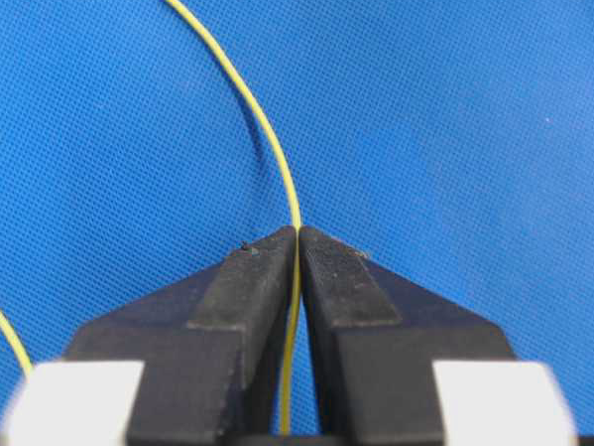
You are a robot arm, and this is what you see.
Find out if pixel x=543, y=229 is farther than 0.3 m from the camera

no

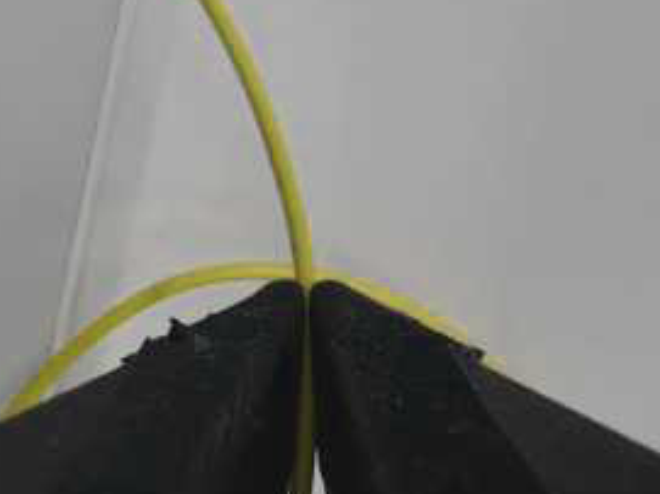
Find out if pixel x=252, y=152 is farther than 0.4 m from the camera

no

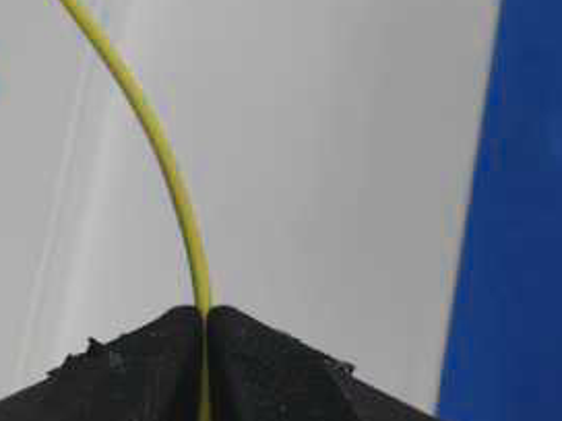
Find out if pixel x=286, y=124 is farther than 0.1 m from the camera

yes

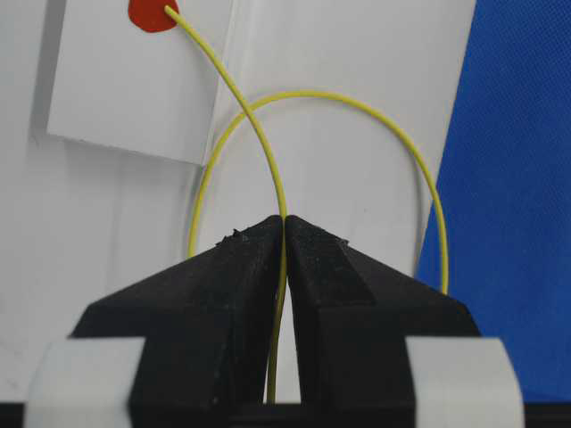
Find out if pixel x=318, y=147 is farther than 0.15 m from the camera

yes

